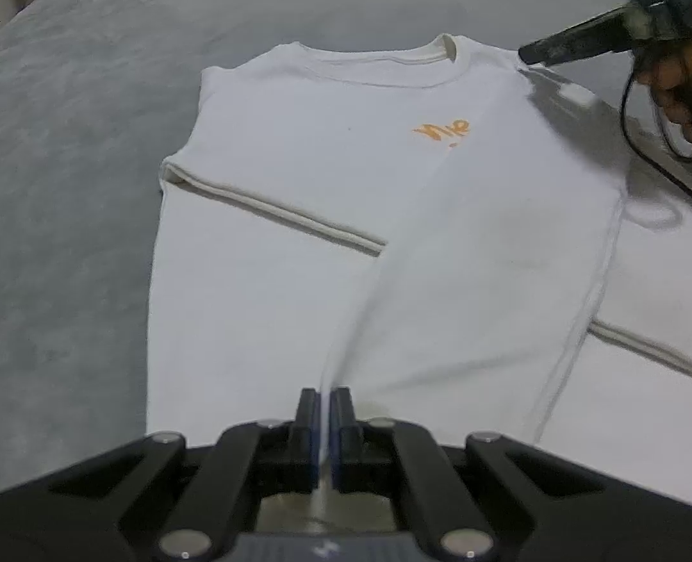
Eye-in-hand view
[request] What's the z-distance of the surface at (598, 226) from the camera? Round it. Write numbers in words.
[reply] Twenty-three centimetres.
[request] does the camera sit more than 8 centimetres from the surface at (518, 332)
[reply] Yes.
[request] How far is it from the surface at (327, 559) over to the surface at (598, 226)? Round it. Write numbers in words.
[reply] Twenty-three centimetres.
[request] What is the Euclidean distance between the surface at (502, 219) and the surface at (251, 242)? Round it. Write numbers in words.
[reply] Thirteen centimetres.
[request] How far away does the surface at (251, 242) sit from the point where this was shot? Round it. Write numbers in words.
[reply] Twenty-three centimetres.
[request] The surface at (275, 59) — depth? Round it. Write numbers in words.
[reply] Thirty-six centimetres.
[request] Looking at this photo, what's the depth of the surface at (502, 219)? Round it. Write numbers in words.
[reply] Twenty-three centimetres.
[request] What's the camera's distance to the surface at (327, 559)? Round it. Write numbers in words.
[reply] Six centimetres.
